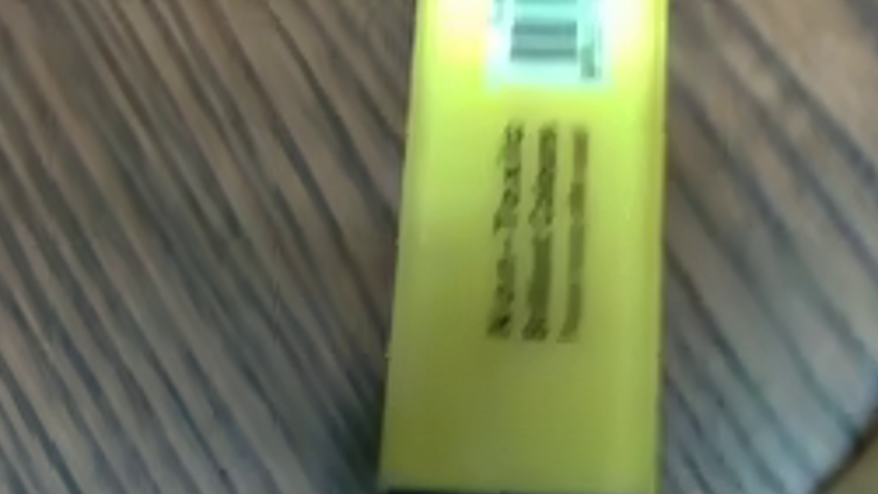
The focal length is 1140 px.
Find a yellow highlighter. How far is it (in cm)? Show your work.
Position in the image: (526, 303)
Edge pixels: (399, 270), (657, 281)
Span in the image = sqrt((657 - 399)**2 + (281 - 270)**2) = 258 px
Physical span ~ 2.3 cm
Distance = focal length * physical span / span in the image = 1140 * 2.3 / 258 = 10.2 cm
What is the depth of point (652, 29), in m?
0.110
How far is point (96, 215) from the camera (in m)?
0.127
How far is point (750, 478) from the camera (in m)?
0.117
